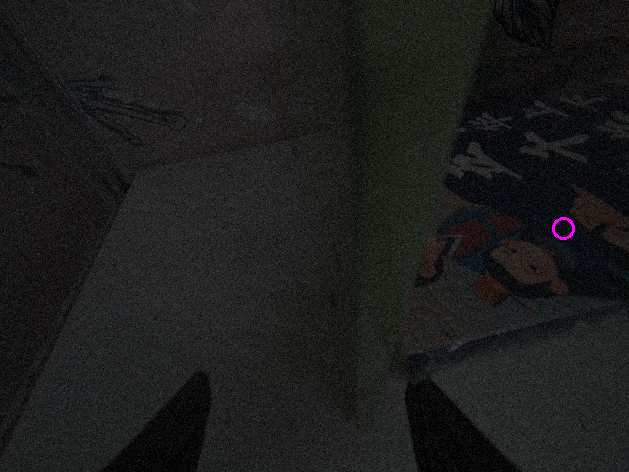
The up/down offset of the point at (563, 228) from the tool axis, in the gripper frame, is 4.4 centimeters up.
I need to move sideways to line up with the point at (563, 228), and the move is 9.7 centimeters right.
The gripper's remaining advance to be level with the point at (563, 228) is 2.6 centimeters.
